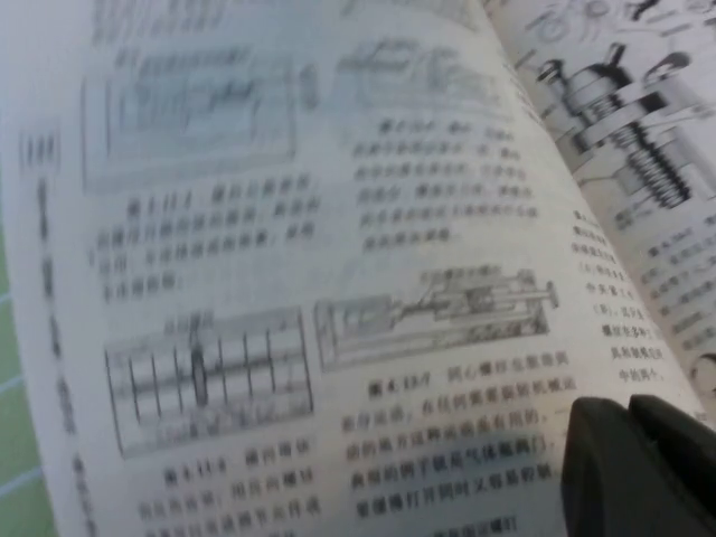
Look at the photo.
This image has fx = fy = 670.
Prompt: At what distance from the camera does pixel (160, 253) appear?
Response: roughly 13.9 cm

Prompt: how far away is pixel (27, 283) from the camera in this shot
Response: roughly 14.1 cm

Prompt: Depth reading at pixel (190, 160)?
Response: roughly 14.6 cm

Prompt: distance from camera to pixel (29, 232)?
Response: roughly 14.4 cm

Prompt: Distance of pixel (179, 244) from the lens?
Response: roughly 13.9 cm

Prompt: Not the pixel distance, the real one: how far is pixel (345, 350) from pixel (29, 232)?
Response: roughly 7.2 cm

